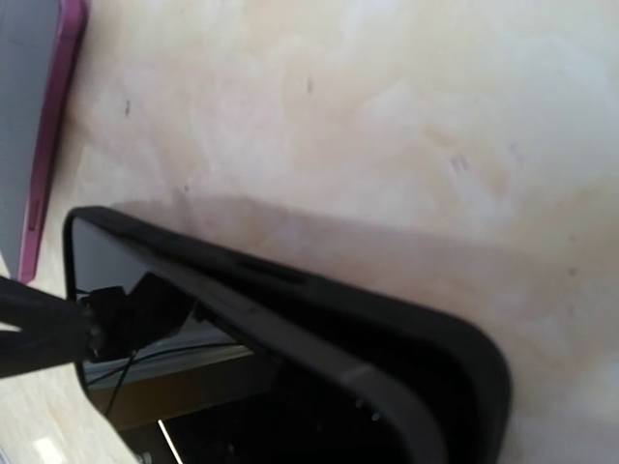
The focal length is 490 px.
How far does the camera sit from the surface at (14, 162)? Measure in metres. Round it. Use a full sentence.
Relative to the camera, the surface at (14, 162) sits at a depth of 0.20 m.

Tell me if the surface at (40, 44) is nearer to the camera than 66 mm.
Nope

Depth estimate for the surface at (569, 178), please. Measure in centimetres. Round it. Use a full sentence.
The z-distance from the camera to the surface at (569, 178) is 7 cm.

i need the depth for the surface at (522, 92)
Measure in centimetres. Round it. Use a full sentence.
The surface at (522, 92) has a depth from the camera of 7 cm.

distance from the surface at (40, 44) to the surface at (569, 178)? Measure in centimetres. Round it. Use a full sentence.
The surface at (40, 44) and the surface at (569, 178) are 18 cm apart.

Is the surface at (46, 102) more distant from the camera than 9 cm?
Yep

